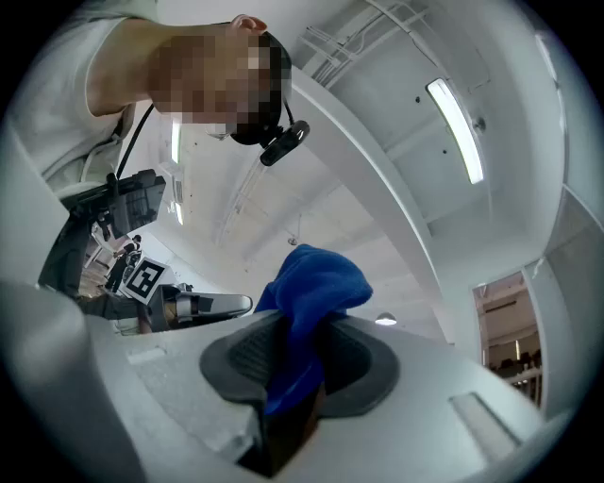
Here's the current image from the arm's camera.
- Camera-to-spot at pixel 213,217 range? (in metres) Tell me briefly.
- That's 3.92 meters.
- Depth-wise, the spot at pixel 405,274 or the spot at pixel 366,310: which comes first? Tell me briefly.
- The spot at pixel 405,274 sits closer.
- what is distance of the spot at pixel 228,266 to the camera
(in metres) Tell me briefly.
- Somewhere near 5.40 meters.
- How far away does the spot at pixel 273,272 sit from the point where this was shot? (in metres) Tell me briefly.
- Roughly 5.14 meters.
